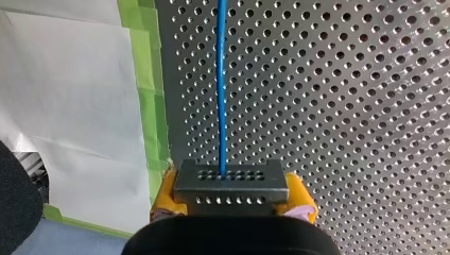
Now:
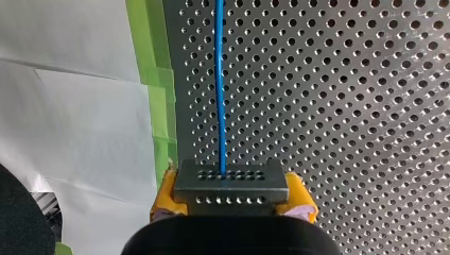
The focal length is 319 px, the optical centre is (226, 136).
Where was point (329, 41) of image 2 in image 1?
out of view
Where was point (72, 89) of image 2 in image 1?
[47, 36]
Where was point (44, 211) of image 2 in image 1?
[29, 172]
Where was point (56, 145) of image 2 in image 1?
[36, 100]
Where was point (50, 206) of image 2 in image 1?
[35, 167]
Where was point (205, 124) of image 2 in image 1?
[194, 73]
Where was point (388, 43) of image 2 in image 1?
out of view
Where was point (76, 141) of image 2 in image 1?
[57, 96]
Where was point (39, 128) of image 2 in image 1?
[16, 81]
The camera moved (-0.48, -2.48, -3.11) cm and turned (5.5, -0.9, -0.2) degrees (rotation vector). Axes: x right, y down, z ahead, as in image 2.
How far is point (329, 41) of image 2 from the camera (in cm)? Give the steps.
Same point in image 1: out of view, so can't triangulate
Depth by eye ≈ 35.3 cm
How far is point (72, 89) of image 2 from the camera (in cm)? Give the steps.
Same point in image 1: (47, 36)
Lens distortion: small
Without the rotation = (47, 36) rotated by (-5.5, 0.9, 0.2) degrees = (58, 69)
Shift in y = 69 − 89 = -20 px
Pixels from centre = 69 − 136 = -67 px
Depth = (focal length × move down − pixels from centre × move ahead) / shift = (319 × (-2.48) − (-67) × (-3.11)) / (-20) = (-791.12 − 208.37) / (-20) = -999.49 / (-20) = 50.0 cm
